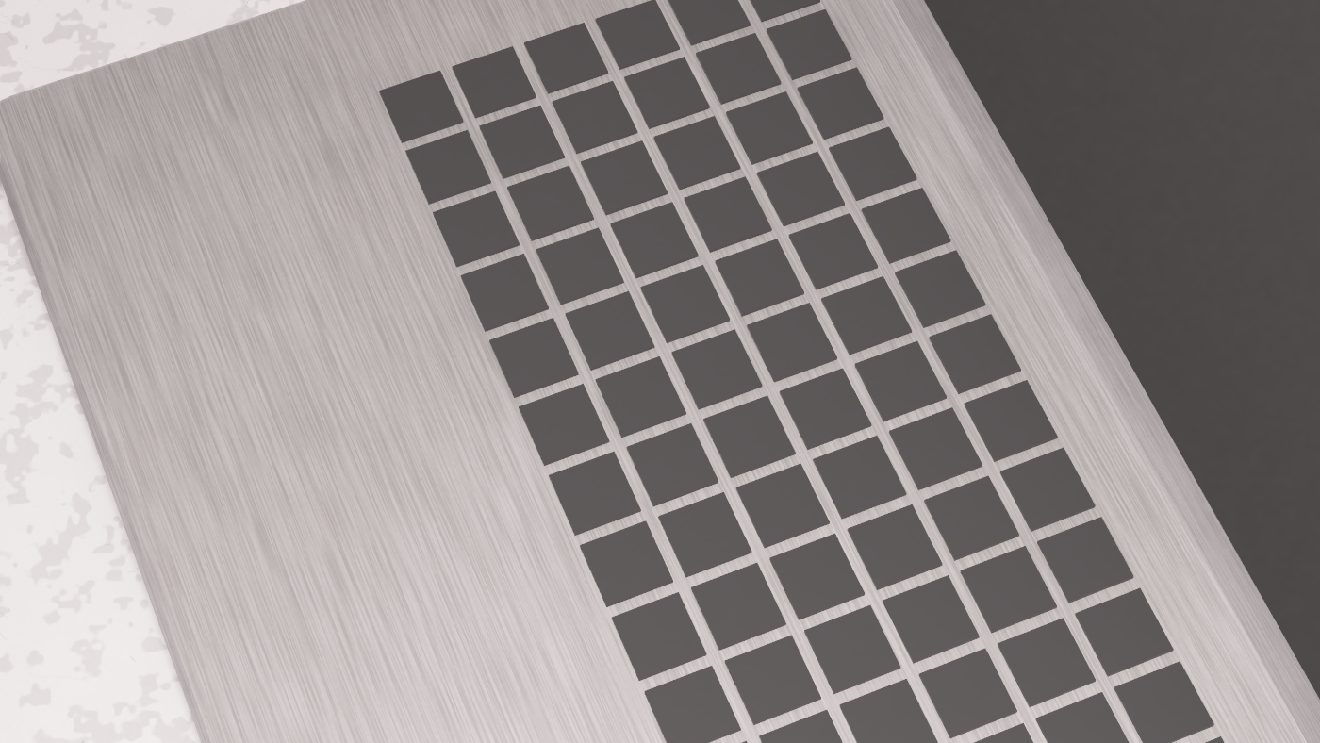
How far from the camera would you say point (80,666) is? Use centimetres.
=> 63.0 centimetres
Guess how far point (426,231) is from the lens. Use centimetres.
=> 67.2 centimetres
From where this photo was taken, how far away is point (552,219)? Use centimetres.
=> 67.3 centimetres
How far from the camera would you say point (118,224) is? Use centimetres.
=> 67.3 centimetres
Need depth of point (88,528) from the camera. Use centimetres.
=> 64.7 centimetres
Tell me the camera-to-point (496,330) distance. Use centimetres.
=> 65.9 centimetres
